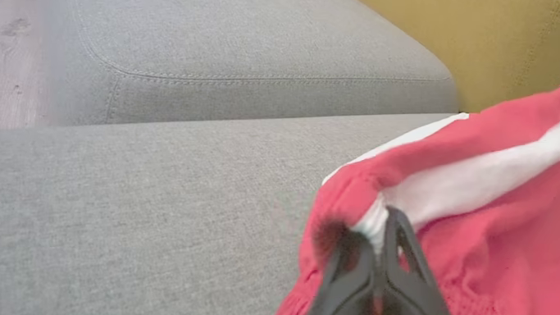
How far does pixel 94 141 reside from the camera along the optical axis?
0.905ft

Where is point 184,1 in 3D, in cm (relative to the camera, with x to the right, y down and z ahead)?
(-12.1, -20.7, 58.9)

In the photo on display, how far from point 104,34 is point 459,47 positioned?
0.563 m

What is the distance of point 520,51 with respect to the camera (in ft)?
1.984

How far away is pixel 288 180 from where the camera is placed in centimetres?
25.8

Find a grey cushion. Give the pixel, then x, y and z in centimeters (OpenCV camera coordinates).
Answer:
(219, 24), at (-7.2, -16.7, 54.8)

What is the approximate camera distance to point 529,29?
587 mm

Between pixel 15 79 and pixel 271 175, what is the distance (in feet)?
3.406

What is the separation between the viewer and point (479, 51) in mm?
669

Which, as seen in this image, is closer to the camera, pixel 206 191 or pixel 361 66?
pixel 206 191

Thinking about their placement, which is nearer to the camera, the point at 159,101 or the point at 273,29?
the point at 159,101

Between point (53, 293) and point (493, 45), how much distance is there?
69.6cm

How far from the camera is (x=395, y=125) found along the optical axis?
1.198 ft

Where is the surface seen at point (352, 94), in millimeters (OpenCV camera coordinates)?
(102, -89, 567)

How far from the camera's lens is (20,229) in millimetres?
203

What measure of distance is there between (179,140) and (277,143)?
6.5 centimetres

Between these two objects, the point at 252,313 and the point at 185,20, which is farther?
the point at 185,20

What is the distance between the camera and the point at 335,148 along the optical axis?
30.3 cm
